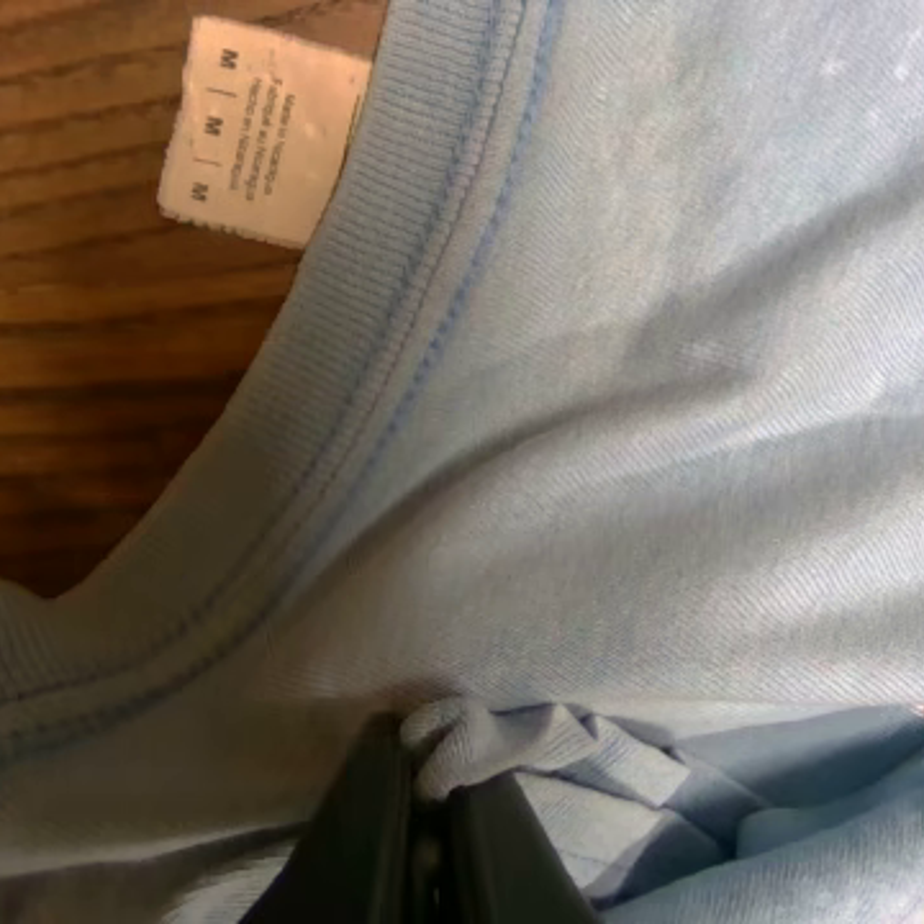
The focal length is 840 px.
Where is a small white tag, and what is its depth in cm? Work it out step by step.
Location: (270, 85)
Opposite edges: (182, 113), (343, 154)
Size in the image = √((343 − 182)² + (154 − 113)²) = 166 px
Actual size ≈ 2.2 cm
Distance = focal length × actual size ÷ size in the image = 840 × 2.2 ÷ 166 = 11.1 cm
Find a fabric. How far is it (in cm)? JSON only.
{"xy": [717, 465], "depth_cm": 12.6}
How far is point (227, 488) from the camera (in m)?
0.12
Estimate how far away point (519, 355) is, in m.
0.12
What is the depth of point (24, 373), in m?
0.12
